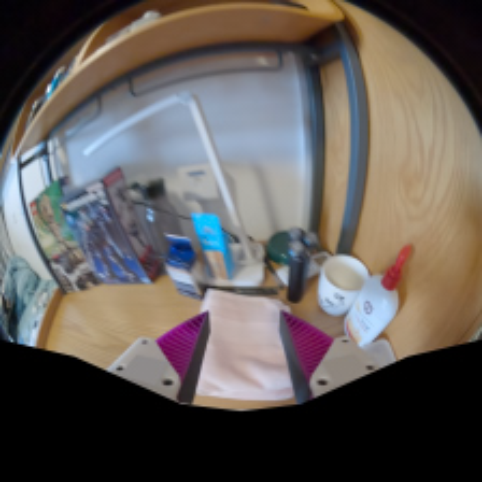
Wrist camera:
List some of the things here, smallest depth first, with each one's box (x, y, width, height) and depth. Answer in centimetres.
pink cloth: [196, 290, 99, 110], 26.2 cm
black cylindrical device: [288, 241, 22, 62], 29.7 cm
white mug: [318, 254, 52, 62], 33.4 cm
blue box: [192, 213, 43, 67], 34.8 cm
white desk lamp: [84, 93, 181, 193], 44.2 cm
dark green round object: [267, 232, 23, 33], 47.4 cm

